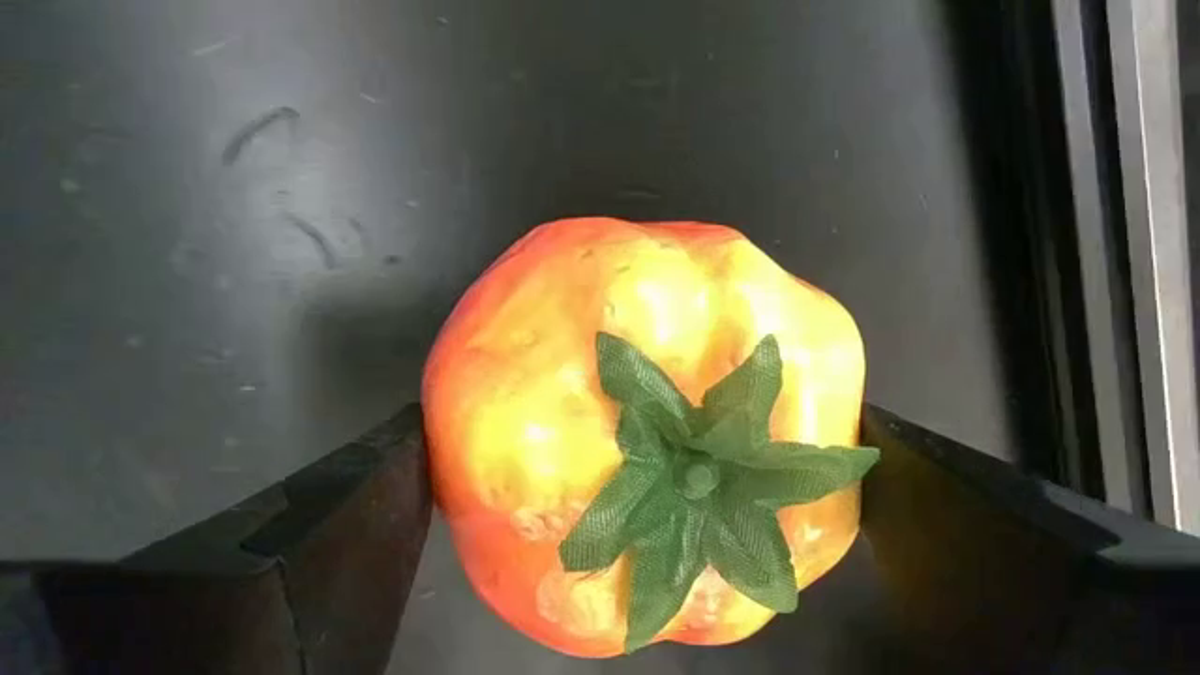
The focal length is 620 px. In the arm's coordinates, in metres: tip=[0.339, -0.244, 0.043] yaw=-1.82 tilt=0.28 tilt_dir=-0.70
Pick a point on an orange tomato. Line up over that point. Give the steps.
Orange tomato: at (645, 432)
Spot straight below the gripper: (657, 440)
Offset right in the image ≈ -0.006 m
Offset up in the image ≈ 0.008 m
Image right, in the arm's axes = (cos(yaw), sin(yaw)) = (cos(-1.82), sin(-1.82)) = (-0.247, -0.969)
Image up, in the arm's axes = (-sin(yaw), cos(yaw)) = (0.969, -0.247)
Move = offset right * image right + offset up * image up = -0.006 * (-0.247, -0.969) + 0.008 * (0.969, -0.247) = (0.009, 0.004) m
Goal = tip + move = (0.339, -0.244) + (0.009, 0.004) = (0.348, -0.240) m
Distance to move = sqrt(0.009^2 + 0.004^2) = 0.010 m
Lined up before moving (within 0.02 m)? 0.010 < 0.02, so yes
